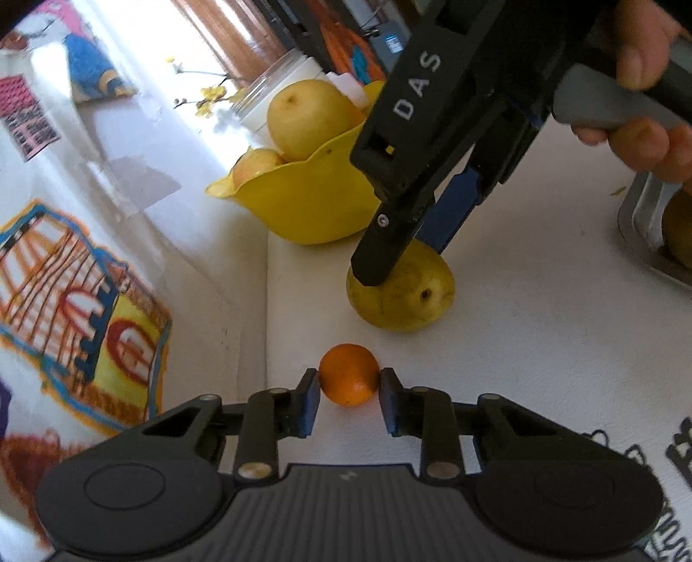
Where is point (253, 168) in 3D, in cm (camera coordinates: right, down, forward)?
(-7.7, -10.6, 23.6)

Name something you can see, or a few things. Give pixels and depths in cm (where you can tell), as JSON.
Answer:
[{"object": "small orange", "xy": [348, 374], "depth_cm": 14.3}, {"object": "brownish fruit", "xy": [679, 229]}, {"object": "yellow pear", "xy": [402, 294], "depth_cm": 14.7}, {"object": "glass jar", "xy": [259, 92]}, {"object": "metal tray", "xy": [640, 229]}]

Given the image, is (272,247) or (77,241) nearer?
(77,241)

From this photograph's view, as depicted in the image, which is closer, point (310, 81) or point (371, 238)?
point (371, 238)

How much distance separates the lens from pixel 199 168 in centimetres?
26.3

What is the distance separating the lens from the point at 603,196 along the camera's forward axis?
169 millimetres

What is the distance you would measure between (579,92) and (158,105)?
32.4 centimetres

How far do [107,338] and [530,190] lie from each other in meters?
0.28

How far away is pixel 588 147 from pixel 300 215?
0.887 feet

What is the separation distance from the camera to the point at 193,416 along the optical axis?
0.273 feet

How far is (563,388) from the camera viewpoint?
11.7 cm

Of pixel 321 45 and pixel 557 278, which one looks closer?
pixel 557 278

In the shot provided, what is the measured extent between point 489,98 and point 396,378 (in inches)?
4.32

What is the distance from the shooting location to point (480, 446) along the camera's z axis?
81 millimetres

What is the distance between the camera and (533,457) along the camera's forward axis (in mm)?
57

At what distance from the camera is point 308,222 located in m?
0.25

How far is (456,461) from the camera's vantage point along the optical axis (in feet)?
0.20

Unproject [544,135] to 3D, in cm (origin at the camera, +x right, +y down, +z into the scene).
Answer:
(19.9, -16.7, 25.0)
